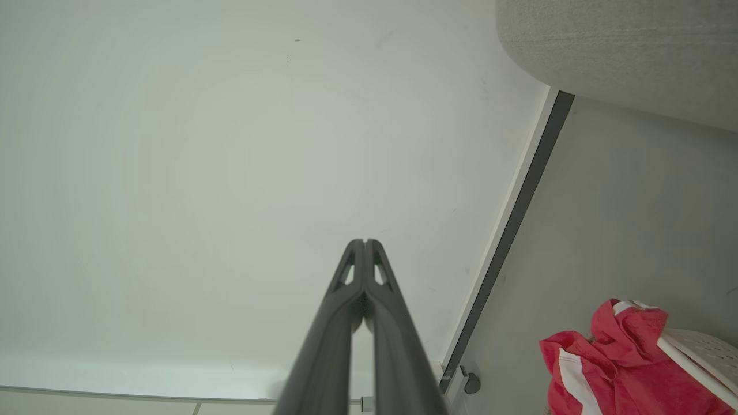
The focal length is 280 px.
- sensor-to-clothing seen at x=610, y=369 distance: 0.349 metres
- sensor-to-surface at x=601, y=168 distance: 0.530 metres
- sensor-to-surface at x=571, y=385 distance: 0.386 metres
- sensor-to-surface at x=226, y=199 distance: 0.673 metres
- sensor-to-surface at x=571, y=316 distance: 0.585 metres
